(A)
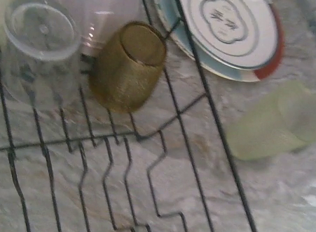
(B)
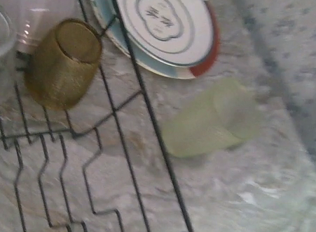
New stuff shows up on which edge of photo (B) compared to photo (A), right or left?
right
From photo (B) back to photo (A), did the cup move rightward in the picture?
yes
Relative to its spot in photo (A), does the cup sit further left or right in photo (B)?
left
